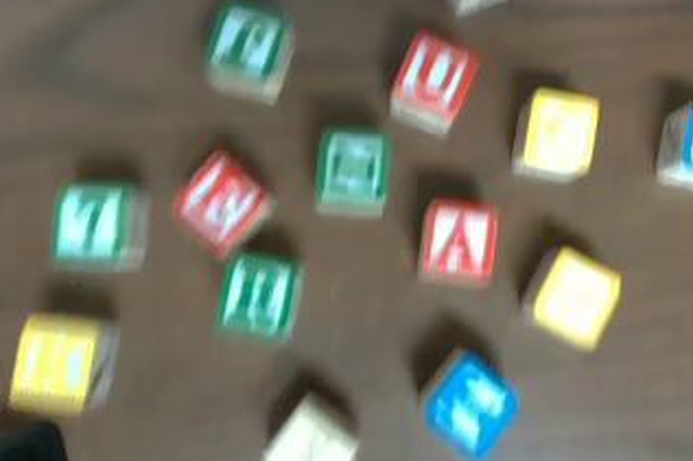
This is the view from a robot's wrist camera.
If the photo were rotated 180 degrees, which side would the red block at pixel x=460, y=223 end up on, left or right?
left
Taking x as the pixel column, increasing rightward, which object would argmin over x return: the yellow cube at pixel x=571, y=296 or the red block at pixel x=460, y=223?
the red block
